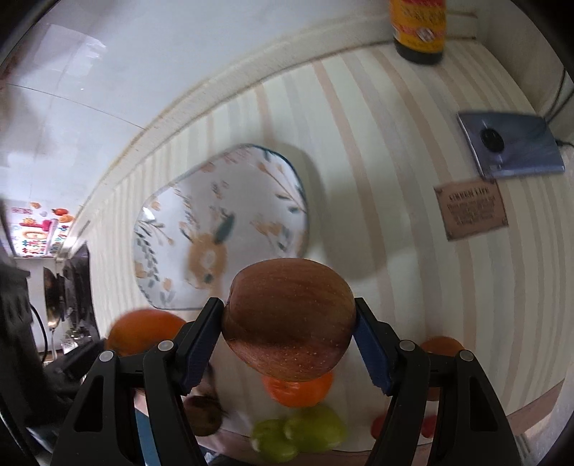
**Camera distance of the desk near 413,150? Answer in centimetres.**
Roughly 16.9 centimeters.

**Camera distance of the surface at 241,380? Answer in centimetres.**
Roughly 22.9 centimeters.

**Camera distance of the apple near 289,319? Answer in centimetres.**
Roughly 8.3 centimeters.

**Camera distance of the surface at 110,203? Answer in centimetres.**
Roughly 40.6 centimeters.

**Camera distance of the surface at 209,93? Answer in centimetres.**
Roughly 24.4 centimeters.

**Camera distance of the surface at 441,94? Answer in centimetres.**
Roughly 15.2 centimeters.

